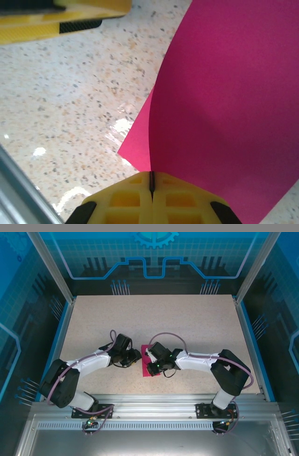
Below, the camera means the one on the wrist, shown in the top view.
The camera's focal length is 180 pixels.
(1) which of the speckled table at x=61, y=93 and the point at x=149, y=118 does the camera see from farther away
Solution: speckled table at x=61, y=93
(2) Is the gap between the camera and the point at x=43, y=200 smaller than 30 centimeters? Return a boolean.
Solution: True
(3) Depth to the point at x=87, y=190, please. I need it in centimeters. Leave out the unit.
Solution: 15
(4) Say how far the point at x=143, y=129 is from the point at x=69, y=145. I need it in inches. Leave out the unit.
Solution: 3
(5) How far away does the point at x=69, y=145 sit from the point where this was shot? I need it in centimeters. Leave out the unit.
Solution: 16
